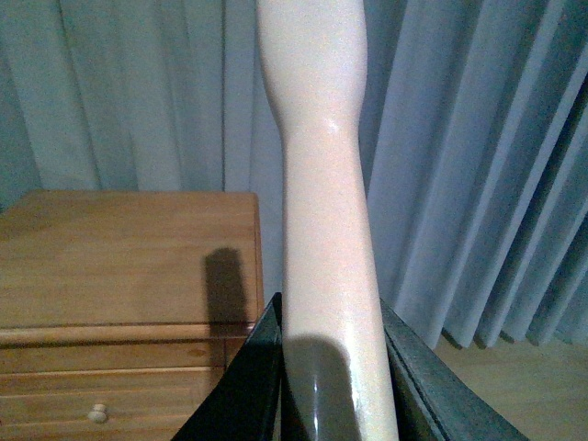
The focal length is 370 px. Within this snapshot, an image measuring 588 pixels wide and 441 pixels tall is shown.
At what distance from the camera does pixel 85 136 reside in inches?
29.35

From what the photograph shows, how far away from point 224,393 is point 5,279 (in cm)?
64.3

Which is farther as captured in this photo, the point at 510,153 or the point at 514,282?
the point at 514,282

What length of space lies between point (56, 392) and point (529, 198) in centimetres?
100.8

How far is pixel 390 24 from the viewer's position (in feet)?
2.166

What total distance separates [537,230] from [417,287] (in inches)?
13.30

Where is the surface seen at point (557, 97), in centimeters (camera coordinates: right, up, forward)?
(53.0, 25.5, 73.0)

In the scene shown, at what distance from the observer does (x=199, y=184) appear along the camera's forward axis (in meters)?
0.852

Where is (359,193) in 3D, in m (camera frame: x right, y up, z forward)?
(0.017, 0.008, 0.097)

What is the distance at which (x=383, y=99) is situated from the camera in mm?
719

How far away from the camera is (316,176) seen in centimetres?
9.5

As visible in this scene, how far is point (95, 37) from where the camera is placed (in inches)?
25.95

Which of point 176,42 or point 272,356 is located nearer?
point 272,356

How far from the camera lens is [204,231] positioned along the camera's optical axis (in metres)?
0.699

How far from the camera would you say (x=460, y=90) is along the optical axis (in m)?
0.706

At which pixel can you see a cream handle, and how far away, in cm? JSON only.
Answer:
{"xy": [322, 184], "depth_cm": 9.3}

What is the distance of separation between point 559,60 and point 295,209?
85.0 centimetres

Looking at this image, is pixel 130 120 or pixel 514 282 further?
pixel 514 282
